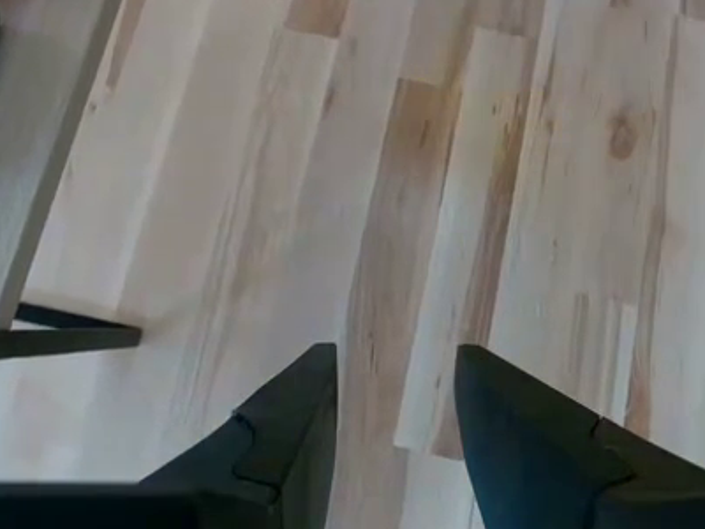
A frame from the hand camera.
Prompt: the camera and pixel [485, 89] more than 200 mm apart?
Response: Yes.

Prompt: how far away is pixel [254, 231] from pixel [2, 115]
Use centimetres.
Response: 16.4 cm.

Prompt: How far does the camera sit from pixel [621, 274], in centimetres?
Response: 35.6 cm.

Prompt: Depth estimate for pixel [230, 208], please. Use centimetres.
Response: 35.9 cm.

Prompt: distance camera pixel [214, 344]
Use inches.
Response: 13.4 in.

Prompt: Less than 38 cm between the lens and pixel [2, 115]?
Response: Yes.

